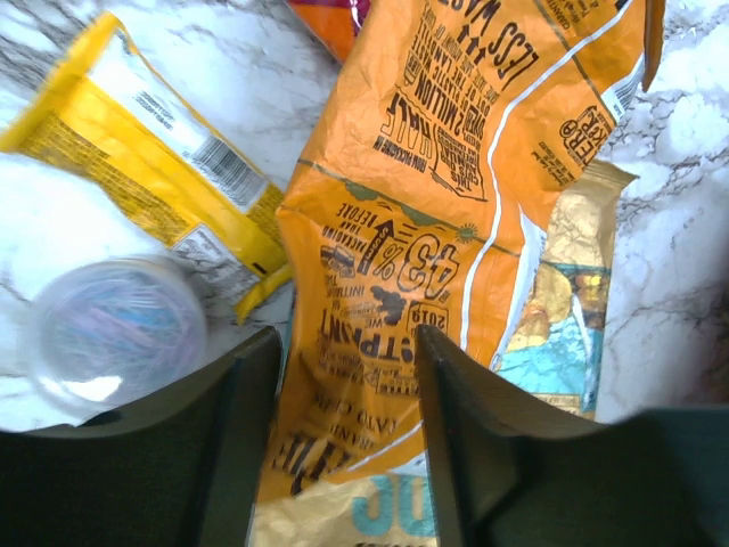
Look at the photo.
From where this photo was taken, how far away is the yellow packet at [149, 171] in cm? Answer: 18.0 centimeters
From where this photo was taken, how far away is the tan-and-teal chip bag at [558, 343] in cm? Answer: 26.5 centimeters
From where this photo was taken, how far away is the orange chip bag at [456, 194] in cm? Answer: 17.5 centimeters
